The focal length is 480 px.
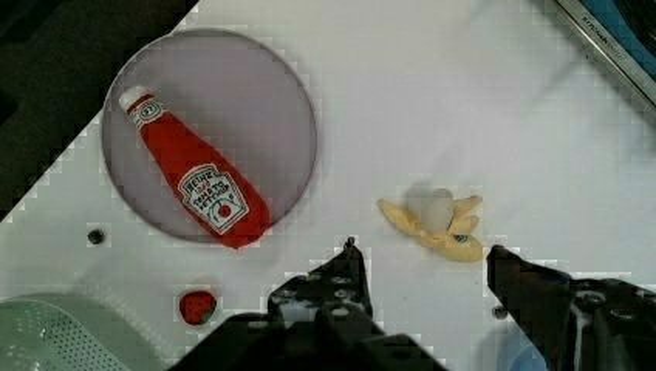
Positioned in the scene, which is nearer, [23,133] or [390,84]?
[390,84]

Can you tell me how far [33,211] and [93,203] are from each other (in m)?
0.073

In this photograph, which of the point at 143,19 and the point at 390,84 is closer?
the point at 390,84

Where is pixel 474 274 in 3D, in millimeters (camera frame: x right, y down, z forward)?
(168, 114, 578)

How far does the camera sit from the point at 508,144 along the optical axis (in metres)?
0.584

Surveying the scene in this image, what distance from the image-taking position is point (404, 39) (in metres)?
0.582

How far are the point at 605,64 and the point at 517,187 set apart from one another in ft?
0.595

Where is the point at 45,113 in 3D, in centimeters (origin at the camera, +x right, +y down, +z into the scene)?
(-81.2, -18.7, 134.0)

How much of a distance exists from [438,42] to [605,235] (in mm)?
312

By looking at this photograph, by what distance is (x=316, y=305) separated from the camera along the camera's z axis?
0.113 m

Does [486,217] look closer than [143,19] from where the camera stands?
Yes

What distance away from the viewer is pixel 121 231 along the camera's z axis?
0.572 meters

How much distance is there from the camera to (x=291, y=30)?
0.579 m

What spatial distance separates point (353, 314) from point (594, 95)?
0.585 m

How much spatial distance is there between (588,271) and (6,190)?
4.753 feet

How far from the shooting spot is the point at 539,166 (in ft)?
1.912

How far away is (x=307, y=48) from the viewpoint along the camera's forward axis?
57.9cm

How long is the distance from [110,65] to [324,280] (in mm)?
1408

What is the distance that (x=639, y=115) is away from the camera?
0.584m

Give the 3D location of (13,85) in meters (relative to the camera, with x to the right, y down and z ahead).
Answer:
(-0.898, -0.263, 1.329)

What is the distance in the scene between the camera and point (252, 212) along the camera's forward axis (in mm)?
515
